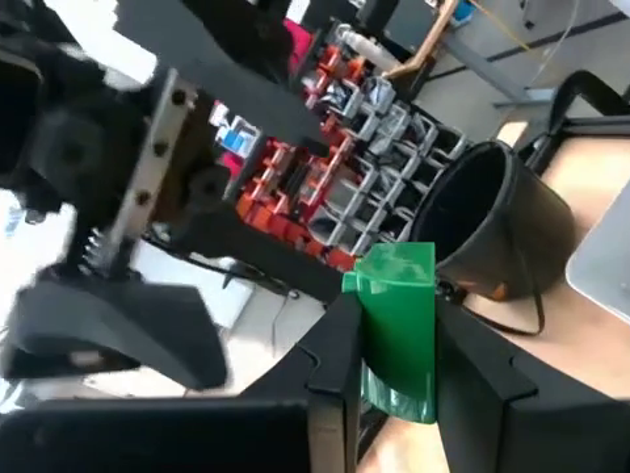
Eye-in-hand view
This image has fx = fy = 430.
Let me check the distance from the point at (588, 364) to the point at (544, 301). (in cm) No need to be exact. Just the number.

10

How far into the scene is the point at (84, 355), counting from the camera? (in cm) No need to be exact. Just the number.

17

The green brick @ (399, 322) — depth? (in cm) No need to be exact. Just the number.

9

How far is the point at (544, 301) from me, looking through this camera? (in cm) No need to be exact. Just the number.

46

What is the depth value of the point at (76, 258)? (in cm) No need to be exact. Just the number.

17

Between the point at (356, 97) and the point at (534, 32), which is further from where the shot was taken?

point at (534, 32)

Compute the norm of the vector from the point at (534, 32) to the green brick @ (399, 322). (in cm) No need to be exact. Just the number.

327

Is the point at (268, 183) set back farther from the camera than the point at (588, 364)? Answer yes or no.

Yes.

